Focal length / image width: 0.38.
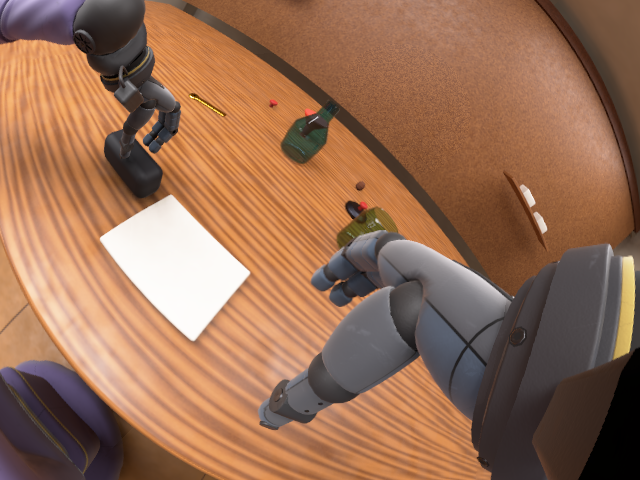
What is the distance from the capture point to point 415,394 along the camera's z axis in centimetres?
42.4

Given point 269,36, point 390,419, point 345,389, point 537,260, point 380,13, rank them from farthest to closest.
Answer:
point 537,260 → point 269,36 → point 380,13 → point 390,419 → point 345,389

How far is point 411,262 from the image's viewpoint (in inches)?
3.17

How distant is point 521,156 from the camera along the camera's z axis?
3.939 feet

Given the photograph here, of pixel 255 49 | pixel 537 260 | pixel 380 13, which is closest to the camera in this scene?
pixel 380 13

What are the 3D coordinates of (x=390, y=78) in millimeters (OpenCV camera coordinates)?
(459, -1051, 1282)

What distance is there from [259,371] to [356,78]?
1679 millimetres

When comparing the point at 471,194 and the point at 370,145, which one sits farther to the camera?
the point at 370,145

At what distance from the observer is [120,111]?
1.068 ft

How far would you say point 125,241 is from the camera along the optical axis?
9.34 inches

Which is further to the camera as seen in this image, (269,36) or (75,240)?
(269,36)

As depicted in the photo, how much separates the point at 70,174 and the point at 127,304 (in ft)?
0.748

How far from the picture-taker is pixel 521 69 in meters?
0.898

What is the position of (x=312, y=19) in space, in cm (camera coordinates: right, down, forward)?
(-5.2, -153.2, 118.2)

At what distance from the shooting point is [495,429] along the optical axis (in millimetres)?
26

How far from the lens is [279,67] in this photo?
6.819 feet

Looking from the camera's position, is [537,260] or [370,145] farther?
[370,145]

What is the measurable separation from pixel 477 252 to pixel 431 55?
151.2 centimetres

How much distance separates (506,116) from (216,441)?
6.399ft

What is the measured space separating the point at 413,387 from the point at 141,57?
2.291ft

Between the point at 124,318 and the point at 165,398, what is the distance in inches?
3.92

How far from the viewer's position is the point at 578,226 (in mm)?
1190

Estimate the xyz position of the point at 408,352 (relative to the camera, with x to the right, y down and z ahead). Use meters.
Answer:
(0.027, 0.034, 0.064)
